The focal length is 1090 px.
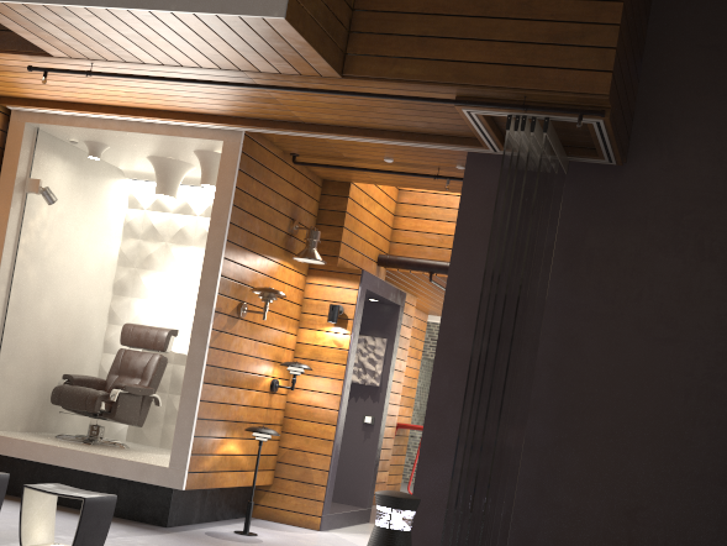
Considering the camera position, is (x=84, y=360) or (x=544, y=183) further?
(x=84, y=360)

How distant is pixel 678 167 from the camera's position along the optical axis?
738cm

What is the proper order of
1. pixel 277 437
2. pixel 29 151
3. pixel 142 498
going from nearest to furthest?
pixel 142 498
pixel 29 151
pixel 277 437

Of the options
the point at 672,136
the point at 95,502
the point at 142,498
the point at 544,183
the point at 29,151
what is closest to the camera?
the point at 95,502

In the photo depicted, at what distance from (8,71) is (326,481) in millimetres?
4154

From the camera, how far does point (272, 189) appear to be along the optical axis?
8.90 meters

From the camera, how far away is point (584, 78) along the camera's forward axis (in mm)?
6230

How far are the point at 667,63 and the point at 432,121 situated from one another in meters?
1.68

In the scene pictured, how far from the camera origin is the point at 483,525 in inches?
245

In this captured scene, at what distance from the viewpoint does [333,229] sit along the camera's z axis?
32.1 ft

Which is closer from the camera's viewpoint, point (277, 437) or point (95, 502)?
point (95, 502)

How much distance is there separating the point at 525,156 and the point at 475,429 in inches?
66.2

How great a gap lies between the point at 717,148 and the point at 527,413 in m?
2.17

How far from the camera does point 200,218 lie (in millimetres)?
10138

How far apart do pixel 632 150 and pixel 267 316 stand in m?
3.27

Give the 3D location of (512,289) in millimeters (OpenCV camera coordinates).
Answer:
(895, 101, 6540)

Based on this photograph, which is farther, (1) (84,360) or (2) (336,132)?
(1) (84,360)

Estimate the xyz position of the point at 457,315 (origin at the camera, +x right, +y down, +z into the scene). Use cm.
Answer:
(66, 30, 768)

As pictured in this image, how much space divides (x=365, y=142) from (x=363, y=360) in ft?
10.4

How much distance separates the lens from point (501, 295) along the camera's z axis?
6.54 metres

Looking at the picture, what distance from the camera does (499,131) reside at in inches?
284

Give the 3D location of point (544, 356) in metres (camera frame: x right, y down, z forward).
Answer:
(1.24, 0.57, 7.44)

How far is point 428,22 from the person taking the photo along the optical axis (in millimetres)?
6567
